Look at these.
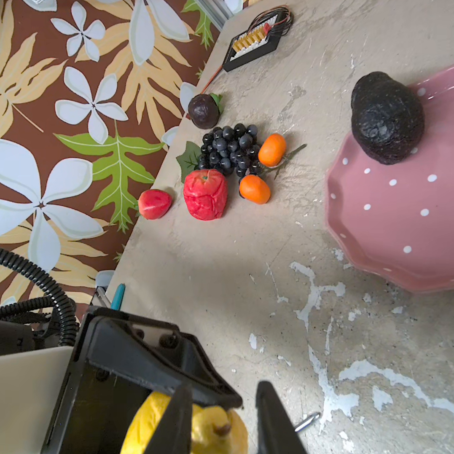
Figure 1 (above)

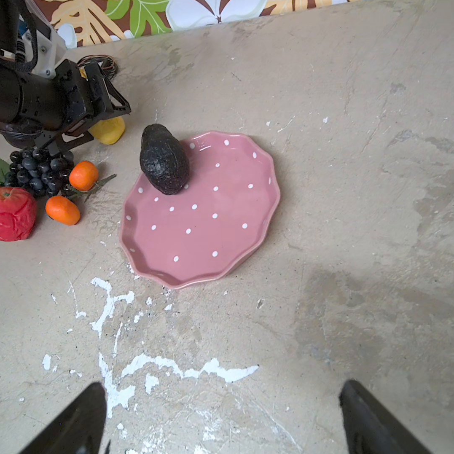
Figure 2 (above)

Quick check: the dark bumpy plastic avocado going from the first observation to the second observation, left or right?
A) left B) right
A)
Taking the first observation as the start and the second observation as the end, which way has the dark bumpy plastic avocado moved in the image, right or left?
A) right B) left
B)
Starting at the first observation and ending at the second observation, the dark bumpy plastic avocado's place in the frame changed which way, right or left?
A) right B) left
B)
